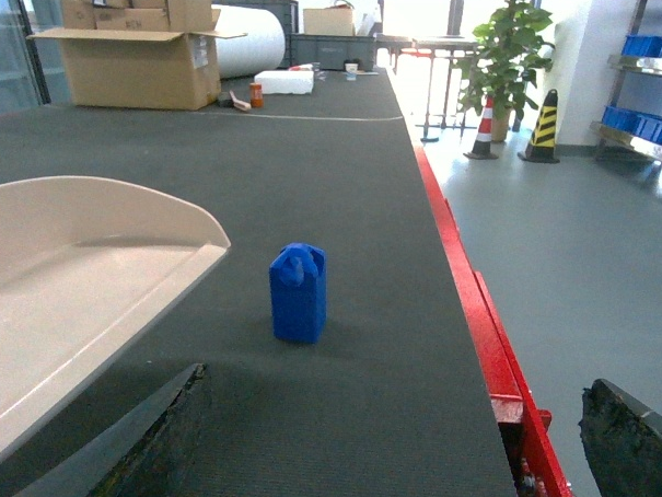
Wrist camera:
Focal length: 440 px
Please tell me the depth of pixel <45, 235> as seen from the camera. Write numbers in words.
Thirty-seven centimetres.
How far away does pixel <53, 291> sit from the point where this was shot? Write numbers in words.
Thirty-three centimetres.
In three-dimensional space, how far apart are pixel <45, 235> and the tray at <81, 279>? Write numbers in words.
Six centimetres.
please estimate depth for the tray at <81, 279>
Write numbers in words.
Thirty-five centimetres.
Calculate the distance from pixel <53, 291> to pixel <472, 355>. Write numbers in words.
Thirty-six centimetres.
